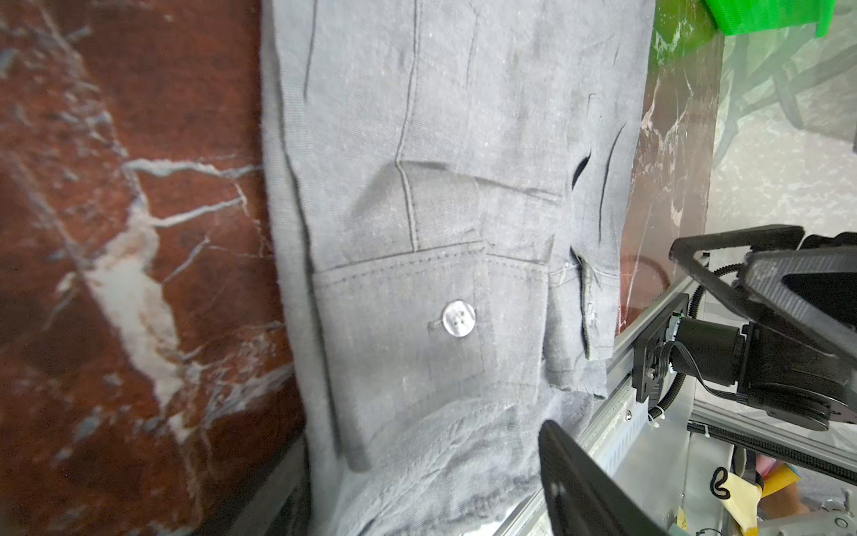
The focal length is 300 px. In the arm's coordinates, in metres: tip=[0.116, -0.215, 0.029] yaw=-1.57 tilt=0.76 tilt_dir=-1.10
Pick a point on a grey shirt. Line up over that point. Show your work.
Grey shirt: at (450, 123)
Going straight down, the gripper lands at: (411, 430)
Error right in the image ≈ 0.028 m
Error up in the image ≈ 0.097 m
Image right, in the arm's axes = (cos(yaw), sin(yaw)) = (cos(-1.57), sin(-1.57)) = (0.001, -1.000)
Image up, in the arm's axes = (-sin(yaw), cos(yaw)) = (1.000, 0.001)
Move = error right · image right + error up · image up = 0.028 · (0.001, -1.000) + 0.097 · (1.000, 0.001) = (0.097, -0.028) m
Goal = tip + move = (0.116, -0.215) + (0.097, -0.028) = (0.213, -0.243) m
Length of the move = √(0.097² + (-0.028)²) = 0.101 m
Lined up already (within 0.02 m)? 0.101 ≥ 0.02, so no
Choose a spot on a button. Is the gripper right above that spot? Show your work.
Button: at (459, 315)
Going straight down, the gripper lands at: (411, 430)
Error right in the image ≈ 0.020 m
Error up in the image ≈ 0.033 m
Image right, in the arm's axes = (cos(yaw), sin(yaw)) = (cos(-1.57), sin(-1.57)) = (0.001, -1.000)
Image up, in the arm's axes = (-sin(yaw), cos(yaw)) = (1.000, 0.001)
Move = error right · image right + error up · image up = 0.020 · (0.001, -1.000) + 0.033 · (1.000, 0.001) = (0.033, -0.020) m
Goal = tip + move = (0.116, -0.215) + (0.033, -0.020) = (0.149, -0.235) m
Length of the move = √(0.033² + (-0.020)²) = 0.039 m
Lined up (within 0.02 m)? 0.039 ≥ 0.02, so no
